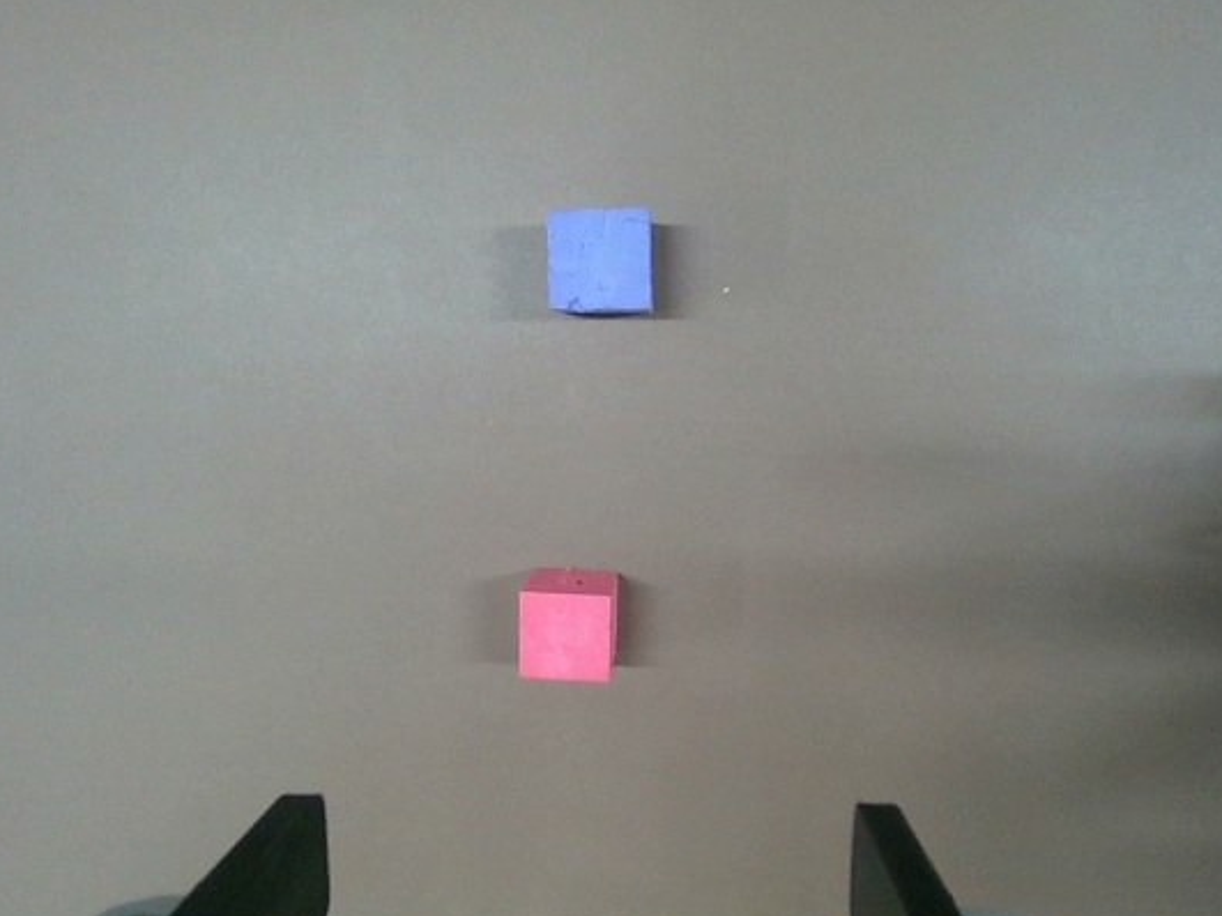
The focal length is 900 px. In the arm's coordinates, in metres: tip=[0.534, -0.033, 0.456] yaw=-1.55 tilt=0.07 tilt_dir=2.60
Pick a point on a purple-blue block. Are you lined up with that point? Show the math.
Purple-blue block: pixel (597, 242)
Where the gripper would land: (658, 507)
Offset right in the picture ≈ -0.031 m
Offset up in the picture ≈ 0.169 m
Picture right, in the arm's axes = (cos(yaw), sin(yaw)) = (cos(-1.55), sin(-1.55)) = (0.021, -1.000)
Picture up, in the arm's axes = (-sin(yaw), cos(yaw)) = (1.000, 0.021)
Move = offset right × picture right + offset up × picture up = -0.031 × (0.021, -1.000) + 0.169 × (1.000, 0.021) = (0.168, 0.035) m
New position = tip + move = (0.534, -0.033) + (0.168, 0.035) = (0.702, 0.002) m
Length of the move = √(0.168² + 0.035²) = 0.172 m
Lined up (within 0.02 m)? 0.172 ≥ 0.02, so no
